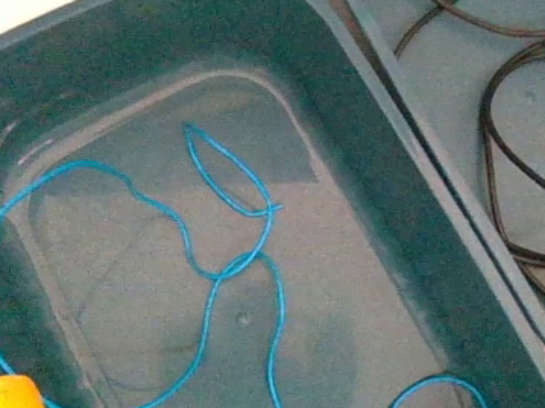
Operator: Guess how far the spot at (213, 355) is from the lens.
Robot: around 0.250 m
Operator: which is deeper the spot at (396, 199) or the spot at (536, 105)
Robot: the spot at (536, 105)
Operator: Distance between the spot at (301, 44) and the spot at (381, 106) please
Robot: around 0.049 m
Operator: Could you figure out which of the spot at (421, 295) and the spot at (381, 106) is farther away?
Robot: the spot at (421, 295)
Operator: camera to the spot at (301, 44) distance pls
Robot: around 0.234 m
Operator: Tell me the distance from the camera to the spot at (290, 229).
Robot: around 0.259 m
